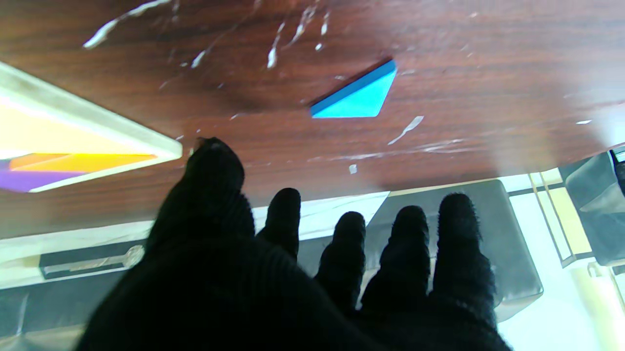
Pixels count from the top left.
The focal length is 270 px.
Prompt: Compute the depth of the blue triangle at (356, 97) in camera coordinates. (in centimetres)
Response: Estimated at 17.7 centimetres.

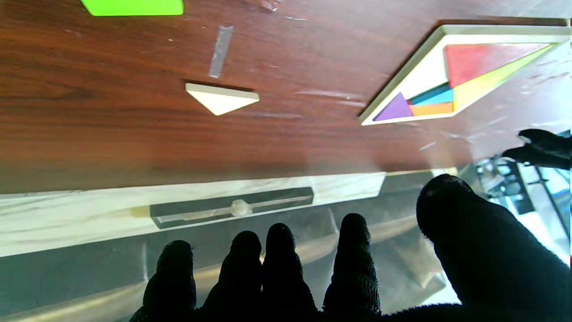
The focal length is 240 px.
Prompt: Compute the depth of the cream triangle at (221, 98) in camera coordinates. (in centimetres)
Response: Estimated at 23.4 centimetres.

